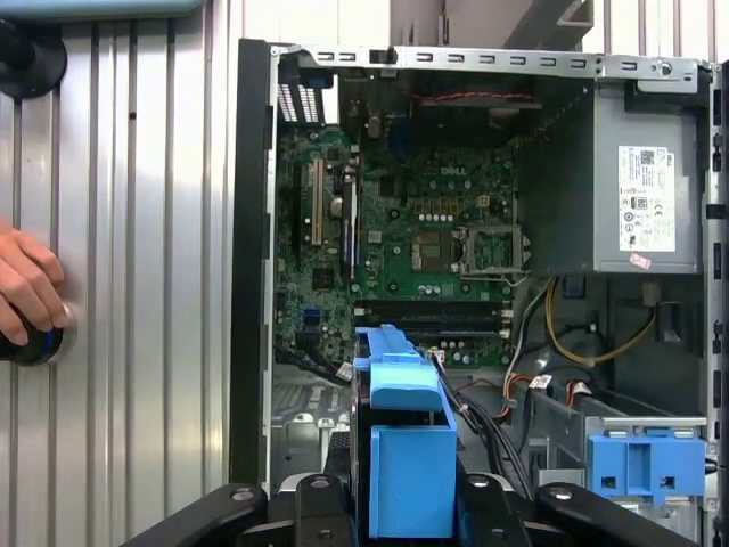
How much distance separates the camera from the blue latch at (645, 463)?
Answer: Around 317 mm.
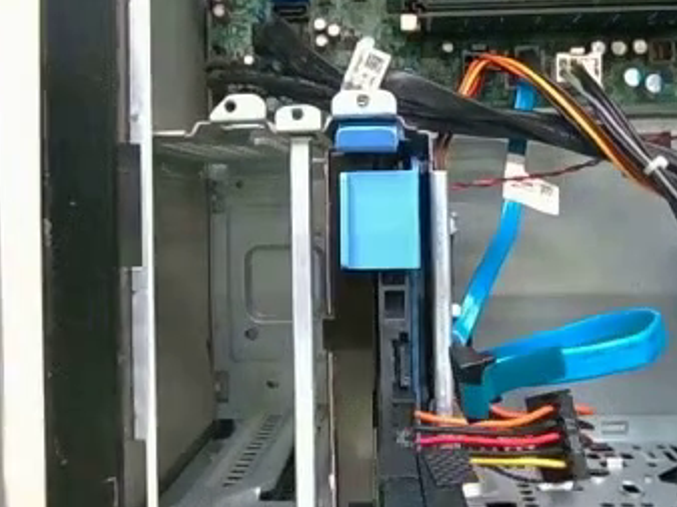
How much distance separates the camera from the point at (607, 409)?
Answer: Around 368 mm.
